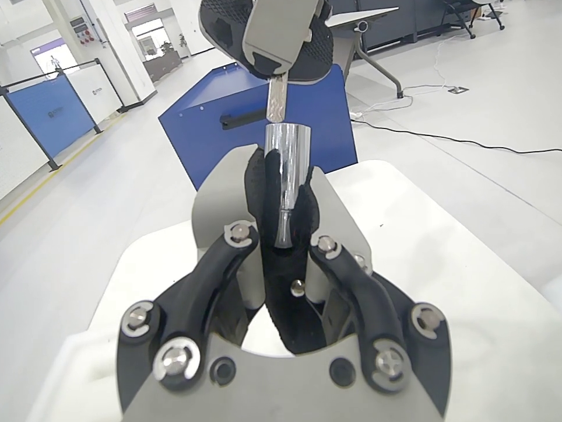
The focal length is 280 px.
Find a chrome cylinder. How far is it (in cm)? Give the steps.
Position in the image: (285, 138)
Edges: (287, 123), (287, 247)
Size in the image = 247 − 123 = 124 px
True size ≈ 5.0 cm
Distance from the camera = focal length × true size ÷ size in the image = 280 × 5.0 ÷ 124 = 11.3 cm
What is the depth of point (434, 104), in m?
2.22
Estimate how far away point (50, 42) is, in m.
4.77
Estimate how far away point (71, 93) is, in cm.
441.6
